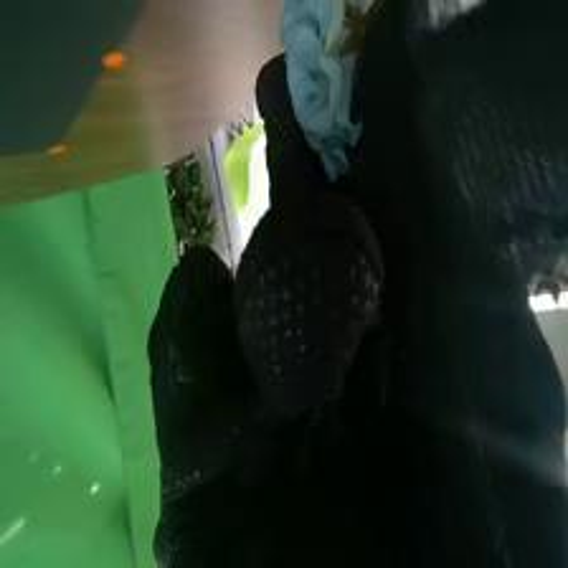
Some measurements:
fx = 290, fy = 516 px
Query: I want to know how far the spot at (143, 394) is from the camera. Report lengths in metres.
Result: 0.930 m.
